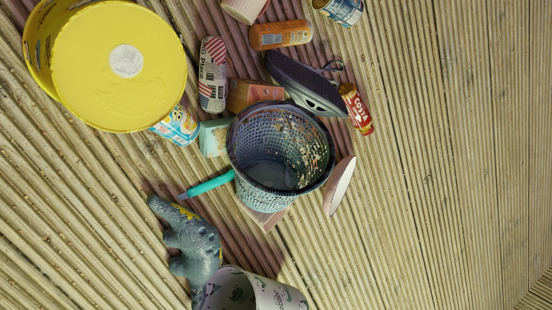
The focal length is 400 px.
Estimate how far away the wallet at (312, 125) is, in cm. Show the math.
Edges: (289, 112), (326, 139)
True size ~ 12.3 cm
Size in pixels = sqrt((326 - 289)**2 + (139 - 112)**2) = 46 px
Distance = focal length * true size / size in pixels = 400 * 12.3 / 46 = 107.0 cm
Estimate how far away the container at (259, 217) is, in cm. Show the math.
Edges: (234, 196), (288, 210)
True size ~ 14.1 cm
Size in pixels = sqrt((288 - 234)**2 + (210 - 196)**2) = 56 px
Distance = focal length * true size / size in pixels = 400 * 14.1 / 56 = 100.7 cm
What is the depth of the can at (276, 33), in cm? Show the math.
Edges: (248, 39), (312, 31)
True size ~ 15.0 cm
Size in pixels = sqrt((312 - 248)**2 + (39 - 31)**2) = 64 px
Distance = focal length * true size / size in pixels = 400 * 15.0 / 64 = 93.8 cm
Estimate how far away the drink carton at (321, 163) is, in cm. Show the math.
Edges: (328, 133), (312, 190)
True size ~ 16.8 cm
Size in pixels = sqrt((328 - 312)**2 + (190 - 133)**2) = 59 px
Distance = focal length * true size / size in pixels = 400 * 16.8 / 59 = 113.9 cm
